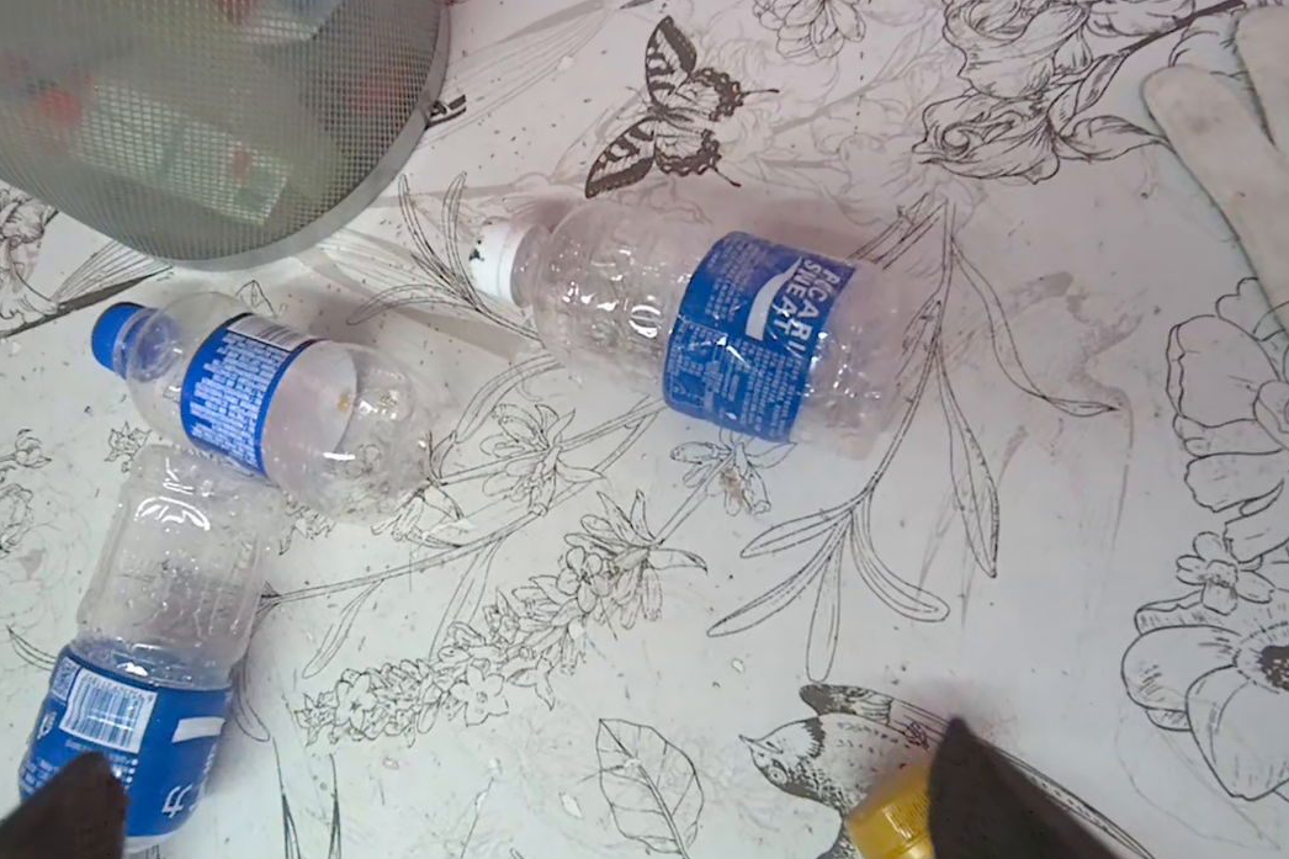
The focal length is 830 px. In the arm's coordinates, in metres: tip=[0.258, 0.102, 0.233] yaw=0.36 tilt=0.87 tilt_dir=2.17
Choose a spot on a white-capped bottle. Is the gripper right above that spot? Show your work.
White-capped bottle: pixel (757, 329)
Going straight down, the gripper lands at: (697, 724)
Error right in the picture ≈ 0.031 m
Error up in the picture ≈ 0.113 m
Picture right, in the arm's axes = (cos(yaw), sin(yaw)) = (cos(0.36), sin(0.36)) = (0.936, 0.352)
Picture up, in the arm's axes = (-sin(yaw), cos(yaw)) = (-0.352, 0.936)
Move = error right × picture right + error up × picture up = 0.031 × (0.936, 0.352) + 0.113 × (-0.352, 0.936) = (-0.011, 0.117) m
Target = tip + move = (0.258, 0.102) + (-0.011, 0.117) = (0.247, 0.219) m
Length of the move = √((-0.011)² + 0.117²) = 0.118 m
Lined up (within 0.02 m)? 0.118 ≥ 0.02, so no
